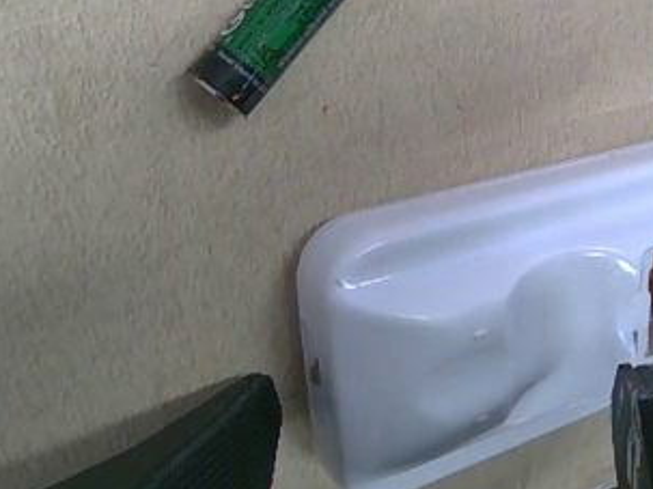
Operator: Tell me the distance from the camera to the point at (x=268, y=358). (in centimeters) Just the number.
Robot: 15.4
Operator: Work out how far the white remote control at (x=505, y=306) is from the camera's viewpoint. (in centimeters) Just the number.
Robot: 14.5
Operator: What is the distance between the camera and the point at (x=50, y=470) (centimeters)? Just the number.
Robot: 14.4
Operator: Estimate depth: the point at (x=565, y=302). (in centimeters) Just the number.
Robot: 14.9
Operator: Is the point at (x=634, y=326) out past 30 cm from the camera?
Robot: No
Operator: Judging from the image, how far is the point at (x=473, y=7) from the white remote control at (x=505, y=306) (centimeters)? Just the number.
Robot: 4.9
